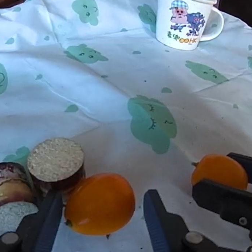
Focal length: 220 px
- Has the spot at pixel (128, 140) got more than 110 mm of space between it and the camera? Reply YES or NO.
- YES
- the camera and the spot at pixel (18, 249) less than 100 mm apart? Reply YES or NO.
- YES
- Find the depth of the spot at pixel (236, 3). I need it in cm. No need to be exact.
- About 148 cm
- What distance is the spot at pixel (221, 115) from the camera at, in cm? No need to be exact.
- About 23 cm
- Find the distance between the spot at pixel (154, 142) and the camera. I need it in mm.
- About 179 mm
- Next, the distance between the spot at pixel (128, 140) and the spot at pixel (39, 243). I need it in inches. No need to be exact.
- About 5 in
